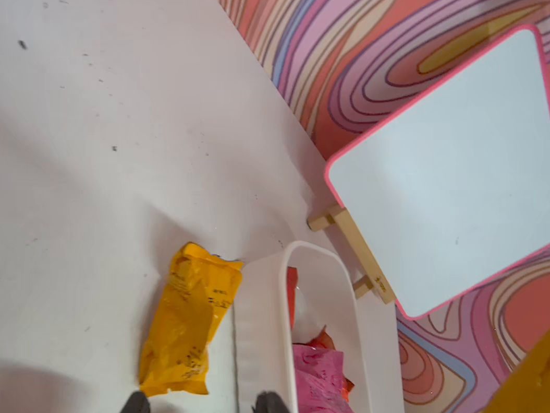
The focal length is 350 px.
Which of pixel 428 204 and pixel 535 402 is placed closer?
pixel 535 402

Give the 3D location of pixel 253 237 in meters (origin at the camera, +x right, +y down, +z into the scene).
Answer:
(-0.027, 0.033, 0.398)

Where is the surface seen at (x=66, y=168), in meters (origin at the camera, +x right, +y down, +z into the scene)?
(-0.141, -0.024, 0.215)

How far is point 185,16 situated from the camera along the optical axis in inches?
15.29

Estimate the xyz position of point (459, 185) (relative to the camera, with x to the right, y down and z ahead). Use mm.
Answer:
(246, -27, 554)

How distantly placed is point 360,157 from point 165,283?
0.315 meters

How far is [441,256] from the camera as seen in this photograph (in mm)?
608

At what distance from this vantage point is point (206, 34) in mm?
418

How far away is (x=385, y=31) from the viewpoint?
21.14 inches

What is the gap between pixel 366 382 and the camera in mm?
401

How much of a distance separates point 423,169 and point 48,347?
1.598 ft

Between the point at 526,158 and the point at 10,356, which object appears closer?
the point at 10,356

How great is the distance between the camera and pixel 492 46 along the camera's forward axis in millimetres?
471

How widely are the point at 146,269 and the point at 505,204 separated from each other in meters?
0.541

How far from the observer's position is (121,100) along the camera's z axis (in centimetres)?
27.3

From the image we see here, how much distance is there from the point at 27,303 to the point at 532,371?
249 millimetres

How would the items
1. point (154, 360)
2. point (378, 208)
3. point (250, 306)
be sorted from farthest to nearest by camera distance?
point (378, 208), point (250, 306), point (154, 360)

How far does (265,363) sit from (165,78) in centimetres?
26.1

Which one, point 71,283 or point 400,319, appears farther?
point 400,319

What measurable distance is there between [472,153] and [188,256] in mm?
441

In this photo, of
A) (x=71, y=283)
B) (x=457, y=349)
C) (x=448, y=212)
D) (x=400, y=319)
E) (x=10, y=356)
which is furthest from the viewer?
(x=400, y=319)

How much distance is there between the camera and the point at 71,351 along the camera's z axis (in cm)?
19.0

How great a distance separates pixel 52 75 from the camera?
0.727 feet
